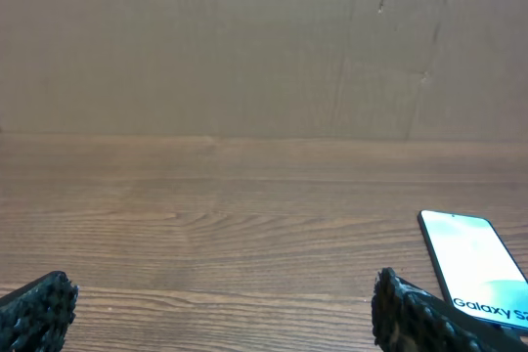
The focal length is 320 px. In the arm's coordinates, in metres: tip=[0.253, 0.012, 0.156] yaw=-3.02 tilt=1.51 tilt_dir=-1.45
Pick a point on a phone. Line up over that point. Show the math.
Phone: pixel (488, 291)
Where the gripper would land: below the picture
Gap right in the picture ~ 0.241 m
Gap up in the picture ~ 0.132 m
Picture right, in the arm's axes = (cos(yaw), sin(yaw)) = (cos(-3.02), sin(-3.02)) = (-0.993, -0.121)
Picture up, in the arm's axes = (-sin(yaw), cos(yaw)) = (0.121, -0.993)
Move = gap right * picture right + gap up * picture up = 0.241 * (-0.993, -0.121) + 0.132 * (0.121, -0.993) = (-0.223, -0.160) m
New position = tip + move = (0.253, 0.012) + (-0.223, -0.160) = (0.030, -0.148) m
Length of the move = sqrt((-0.223)**2 + (-0.160)**2) = 0.274 m
Lined up to begin with (within 0.02 m)? 0.274 >= 0.02, so no
